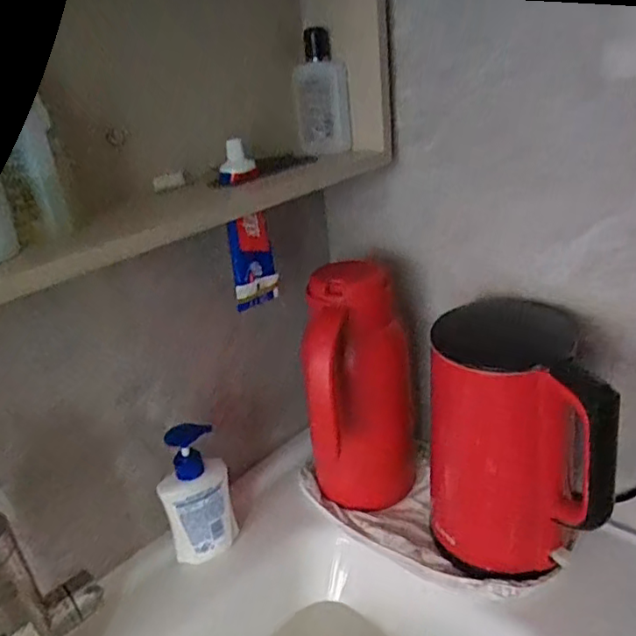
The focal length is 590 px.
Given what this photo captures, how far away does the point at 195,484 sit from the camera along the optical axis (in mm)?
619

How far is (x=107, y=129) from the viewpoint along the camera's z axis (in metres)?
0.536

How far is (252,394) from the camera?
770mm

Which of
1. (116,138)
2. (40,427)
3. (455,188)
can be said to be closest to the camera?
(116,138)

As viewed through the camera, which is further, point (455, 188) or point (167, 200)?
point (455, 188)

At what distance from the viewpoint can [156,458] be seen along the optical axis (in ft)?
2.289

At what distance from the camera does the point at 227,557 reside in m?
0.706

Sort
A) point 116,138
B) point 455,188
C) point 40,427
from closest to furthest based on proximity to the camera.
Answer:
point 116,138
point 40,427
point 455,188

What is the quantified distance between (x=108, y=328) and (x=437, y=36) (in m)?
0.452

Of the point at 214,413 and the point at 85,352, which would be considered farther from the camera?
the point at 214,413

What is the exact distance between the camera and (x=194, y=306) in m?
0.678

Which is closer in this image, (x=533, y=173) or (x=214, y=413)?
(x=533, y=173)

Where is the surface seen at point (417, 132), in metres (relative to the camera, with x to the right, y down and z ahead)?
(0.101, -0.188, 0.596)

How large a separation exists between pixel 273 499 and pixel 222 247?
0.337 m

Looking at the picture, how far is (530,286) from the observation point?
0.598 metres

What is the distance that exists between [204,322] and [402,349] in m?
0.240

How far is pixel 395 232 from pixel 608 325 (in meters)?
0.256

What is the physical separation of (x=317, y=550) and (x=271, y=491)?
95 mm

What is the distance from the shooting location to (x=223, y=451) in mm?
745

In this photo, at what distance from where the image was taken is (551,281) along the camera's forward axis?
583 mm

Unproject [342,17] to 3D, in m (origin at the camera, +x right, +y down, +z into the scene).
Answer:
(0.031, -0.369, 0.720)

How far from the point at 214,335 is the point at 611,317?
1.430 ft

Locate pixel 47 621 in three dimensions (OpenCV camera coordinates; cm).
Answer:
(-23.7, 26.6, 51.5)
